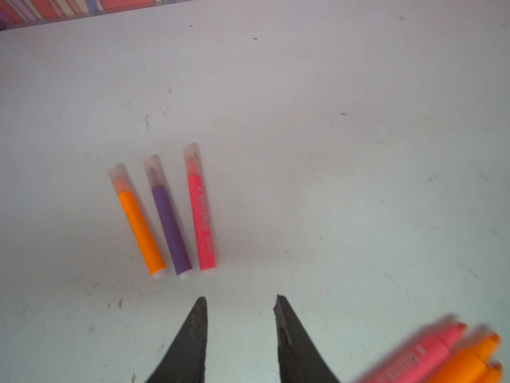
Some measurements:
If this image were shown on a transparent display and viewed from its front, is the orange pen at pixel [118, 174] to the left or right of the pink pen at pixel [199, 201]?

left

In the picture, if the orange pen at pixel [118, 174] slid a little to the left, would the sideways gap between the orange pen at pixel [118, 174] and the pink pen at pixel [199, 201] widen?

yes

Ranking the objects by how close they appear to the image's bottom edge, closest first, does the purple pen at pixel [176, 244] rank above the pen cap at pixel [152, 162]?

yes

If the picture were flipped upside down, would the orange pen at pixel [118, 174] be below the purple pen at pixel [176, 244]?

yes

If the pen cap at pixel [152, 162] were pushed directly away from the centre of the photo, which way would it move in the image, right or left?

left

